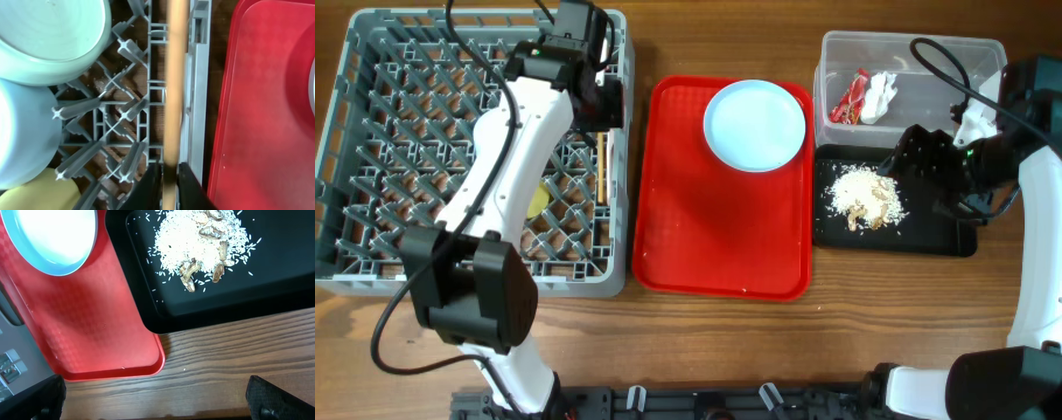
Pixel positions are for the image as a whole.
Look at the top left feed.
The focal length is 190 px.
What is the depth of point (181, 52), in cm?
7.3
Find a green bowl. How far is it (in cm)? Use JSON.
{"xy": [48, 35], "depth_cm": 13.3}
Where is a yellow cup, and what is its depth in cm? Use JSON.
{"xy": [48, 195], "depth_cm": 18.0}
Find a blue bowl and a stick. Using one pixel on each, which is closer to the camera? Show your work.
Blue bowl: at (13, 134), depth ≈ 14.5 cm
Stick: at (176, 87), depth ≈ 7.7 cm
Comparison: 7.7 < 14.5
Closer: stick
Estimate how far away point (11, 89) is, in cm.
15.1
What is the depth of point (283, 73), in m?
0.235
